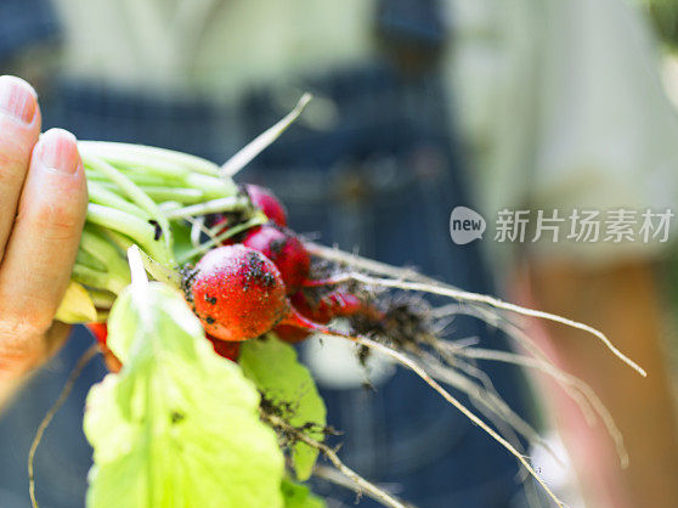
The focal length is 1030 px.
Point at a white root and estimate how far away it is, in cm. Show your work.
Pixel: (452, 292)
Opposite edges: (306, 246), (644, 370)
Apparent span = sqrt((644 - 306)^2 + (370 - 246)^2) = 360 px
Actual span: about 12.1 cm
Distance = focal length * actual span / apparent span = 1030 * 12.1 / 360 = 34.6 cm
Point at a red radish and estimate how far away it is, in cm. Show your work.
Pixel: (237, 293)
Opposite edges: (193, 270), (283, 317)
Apparent span = sqrt((283 - 193)^2 + (317 - 270)^2) = 102 px
Actual span: about 3.2 cm
Distance = focal length * actual span / apparent span = 1030 * 3.2 / 102 = 32.3 cm
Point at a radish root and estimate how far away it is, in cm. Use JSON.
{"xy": [367, 485], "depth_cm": 31.7}
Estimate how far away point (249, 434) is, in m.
0.258
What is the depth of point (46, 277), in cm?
32.7
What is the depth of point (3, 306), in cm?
32.8
